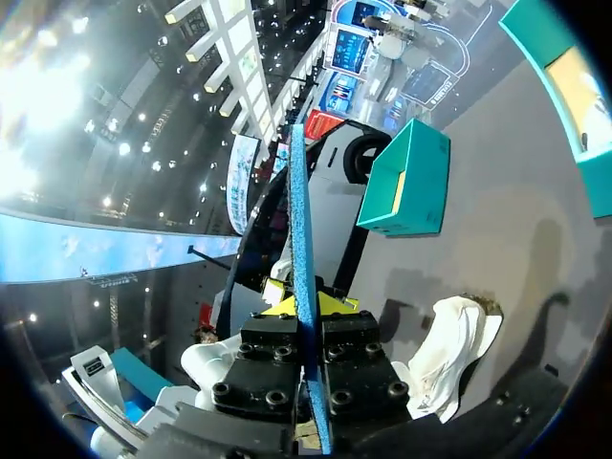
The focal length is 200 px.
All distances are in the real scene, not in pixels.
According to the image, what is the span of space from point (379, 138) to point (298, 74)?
635.3cm

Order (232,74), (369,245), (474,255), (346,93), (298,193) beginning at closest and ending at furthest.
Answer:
(298,193), (474,255), (369,245), (232,74), (346,93)

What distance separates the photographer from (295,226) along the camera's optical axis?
9.7 cm

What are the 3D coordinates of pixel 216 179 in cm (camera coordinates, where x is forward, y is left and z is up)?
(663.5, 336.5, 148.3)

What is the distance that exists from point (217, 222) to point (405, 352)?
7680mm

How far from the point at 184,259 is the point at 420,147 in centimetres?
749.2

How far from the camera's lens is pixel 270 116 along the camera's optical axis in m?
7.117

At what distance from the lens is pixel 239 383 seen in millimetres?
53

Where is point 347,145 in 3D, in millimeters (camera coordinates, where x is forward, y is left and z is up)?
(2878, -557, 1126)

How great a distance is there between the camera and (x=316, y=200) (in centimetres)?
279.5

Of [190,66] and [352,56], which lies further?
[352,56]

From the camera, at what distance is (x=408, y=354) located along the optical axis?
0.365m

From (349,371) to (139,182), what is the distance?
236.78 inches

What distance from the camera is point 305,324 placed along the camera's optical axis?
8.7cm

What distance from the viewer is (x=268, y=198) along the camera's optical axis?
9.122 feet

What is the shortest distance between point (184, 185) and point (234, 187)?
6.042 feet

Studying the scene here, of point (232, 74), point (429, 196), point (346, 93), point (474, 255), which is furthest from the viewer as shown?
point (346, 93)

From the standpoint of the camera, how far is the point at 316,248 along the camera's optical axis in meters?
2.747

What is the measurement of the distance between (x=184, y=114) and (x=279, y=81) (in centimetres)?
421.4

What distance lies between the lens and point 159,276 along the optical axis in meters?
5.127

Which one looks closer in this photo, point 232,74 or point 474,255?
point 474,255

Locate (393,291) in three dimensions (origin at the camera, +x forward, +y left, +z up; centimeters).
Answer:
(58.6, -26.7, -22.7)

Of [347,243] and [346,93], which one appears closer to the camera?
[347,243]
